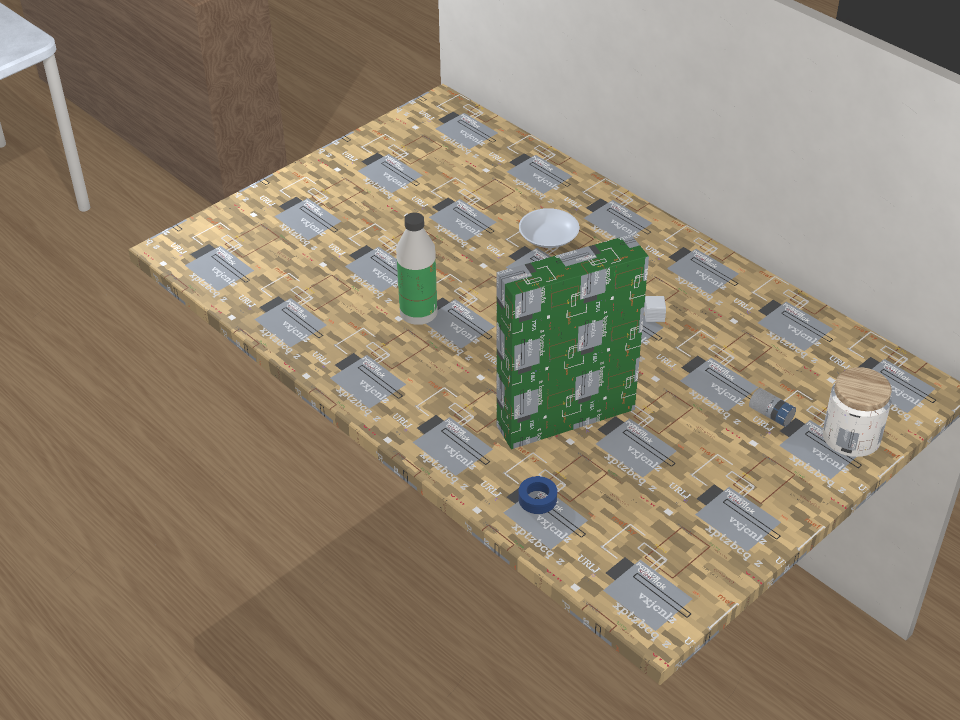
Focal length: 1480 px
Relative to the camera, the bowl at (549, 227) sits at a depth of two hundred fifty-two centimetres.
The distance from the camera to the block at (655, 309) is two hundred thirty-three centimetres.
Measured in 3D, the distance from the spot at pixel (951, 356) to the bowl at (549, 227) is sixty-nine centimetres.
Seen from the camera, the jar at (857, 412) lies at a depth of two hundred seven centimetres.
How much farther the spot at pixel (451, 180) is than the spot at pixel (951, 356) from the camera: thirty-nine centimetres.
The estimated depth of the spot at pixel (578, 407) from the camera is two hundred fifteen centimetres.
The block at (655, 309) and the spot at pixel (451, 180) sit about fifty centimetres from each other.
